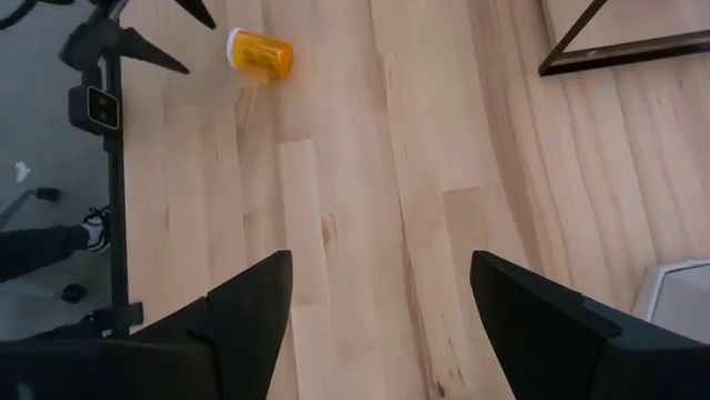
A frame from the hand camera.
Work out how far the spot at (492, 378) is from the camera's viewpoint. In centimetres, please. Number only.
37.6
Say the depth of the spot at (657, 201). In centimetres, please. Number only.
38.2
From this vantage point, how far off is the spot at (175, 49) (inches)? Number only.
18.3
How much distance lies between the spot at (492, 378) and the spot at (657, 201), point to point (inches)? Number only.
10.2
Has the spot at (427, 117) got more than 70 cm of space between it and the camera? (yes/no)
No
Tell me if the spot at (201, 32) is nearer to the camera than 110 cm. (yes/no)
Yes
